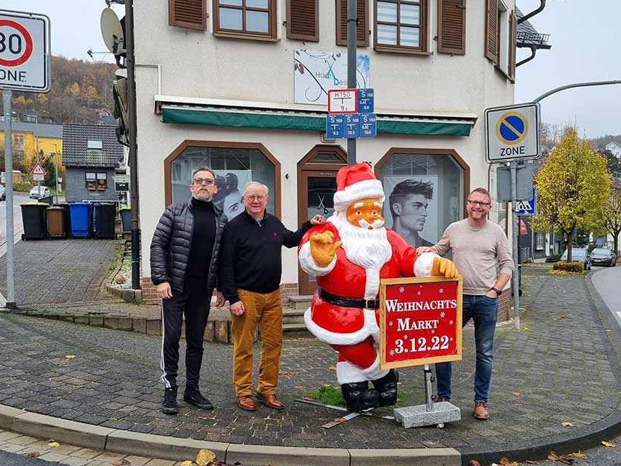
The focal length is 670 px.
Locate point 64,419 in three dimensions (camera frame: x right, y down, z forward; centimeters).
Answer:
(-191, 145, 524)

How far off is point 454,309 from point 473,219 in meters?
0.87

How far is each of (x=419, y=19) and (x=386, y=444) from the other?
9177 millimetres

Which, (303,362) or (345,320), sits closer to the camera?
(345,320)

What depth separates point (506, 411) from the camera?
605 centimetres

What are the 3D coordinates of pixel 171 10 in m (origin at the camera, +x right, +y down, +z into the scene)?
(-2.16, -3.48, 10.74)

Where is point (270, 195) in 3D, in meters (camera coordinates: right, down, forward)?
(-0.67, -0.64, 11.47)

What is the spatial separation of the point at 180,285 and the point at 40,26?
16.7ft

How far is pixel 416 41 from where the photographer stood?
1221 cm

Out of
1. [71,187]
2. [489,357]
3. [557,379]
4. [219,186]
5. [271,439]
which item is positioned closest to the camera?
[271,439]

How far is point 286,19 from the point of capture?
11.4 metres

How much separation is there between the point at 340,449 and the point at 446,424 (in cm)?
121

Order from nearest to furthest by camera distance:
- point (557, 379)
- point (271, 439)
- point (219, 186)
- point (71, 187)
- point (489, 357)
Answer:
point (271, 439) < point (489, 357) < point (557, 379) < point (219, 186) < point (71, 187)

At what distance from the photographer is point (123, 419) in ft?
17.4

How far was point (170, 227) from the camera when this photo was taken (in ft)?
18.3

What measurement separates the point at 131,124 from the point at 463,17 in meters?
6.28

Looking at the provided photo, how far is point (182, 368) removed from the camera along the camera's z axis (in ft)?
23.8

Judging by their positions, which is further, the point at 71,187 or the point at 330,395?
the point at 71,187

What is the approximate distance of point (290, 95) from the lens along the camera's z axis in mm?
11455

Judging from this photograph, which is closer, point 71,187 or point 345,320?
point 345,320

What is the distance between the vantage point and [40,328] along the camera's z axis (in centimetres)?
837

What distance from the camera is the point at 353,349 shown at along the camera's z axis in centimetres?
553

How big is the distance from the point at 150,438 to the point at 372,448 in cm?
164
